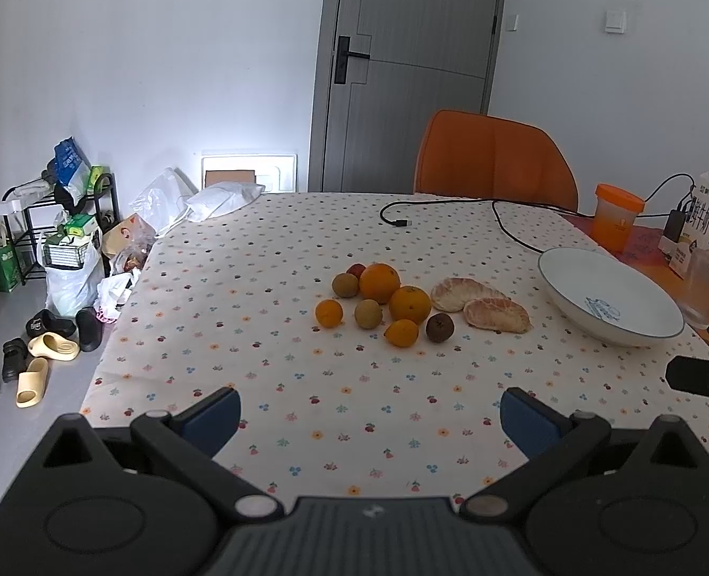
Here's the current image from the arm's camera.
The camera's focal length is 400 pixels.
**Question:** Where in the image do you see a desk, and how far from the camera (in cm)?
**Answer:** (271, 367), 31.2 cm

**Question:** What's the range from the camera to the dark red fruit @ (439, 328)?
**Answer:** ~34.9 cm

